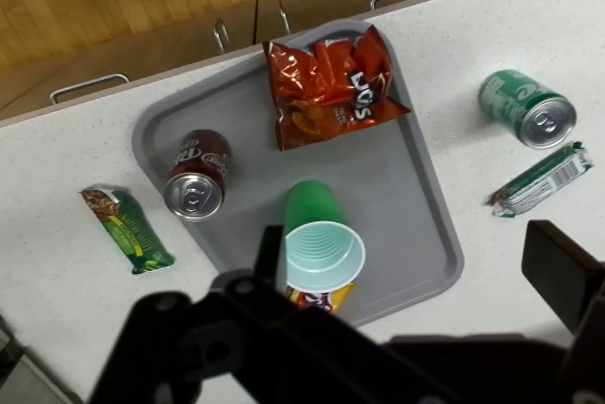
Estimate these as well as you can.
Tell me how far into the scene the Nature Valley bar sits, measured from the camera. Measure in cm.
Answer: 52.3 centimetres.
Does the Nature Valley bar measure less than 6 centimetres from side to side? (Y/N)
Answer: Y.
